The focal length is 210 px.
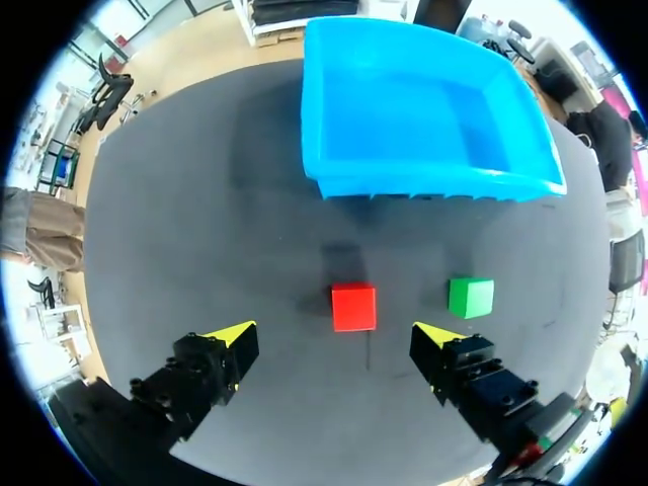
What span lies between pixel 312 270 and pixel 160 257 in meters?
0.166

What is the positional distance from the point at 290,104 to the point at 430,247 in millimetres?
188

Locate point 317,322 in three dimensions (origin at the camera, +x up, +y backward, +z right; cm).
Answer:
(-6.1, -16.6, -1.3)

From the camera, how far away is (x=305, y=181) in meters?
0.170

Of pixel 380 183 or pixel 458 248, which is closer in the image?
pixel 380 183

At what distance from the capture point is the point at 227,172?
0.564ft

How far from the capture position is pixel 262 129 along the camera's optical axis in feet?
0.567

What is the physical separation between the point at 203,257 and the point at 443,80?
319 millimetres

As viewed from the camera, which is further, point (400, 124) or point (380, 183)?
point (400, 124)

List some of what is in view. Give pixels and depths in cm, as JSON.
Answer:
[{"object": "blue plastic box", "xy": [328, 122], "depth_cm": 16.6}, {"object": "red cube", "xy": [353, 307], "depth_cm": 13.8}, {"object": "green cube", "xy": [471, 298], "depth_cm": 13.6}]

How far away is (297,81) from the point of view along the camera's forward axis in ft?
0.573

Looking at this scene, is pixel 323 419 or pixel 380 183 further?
pixel 323 419

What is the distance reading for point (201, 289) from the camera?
16.8 centimetres

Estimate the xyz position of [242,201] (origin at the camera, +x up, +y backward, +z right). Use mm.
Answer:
(40, -170, -79)

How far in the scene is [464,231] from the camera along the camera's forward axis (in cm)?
16.6

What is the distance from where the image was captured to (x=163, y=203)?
17.2cm

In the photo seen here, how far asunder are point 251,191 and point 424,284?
167mm

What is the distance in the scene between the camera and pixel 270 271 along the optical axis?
16.8 cm
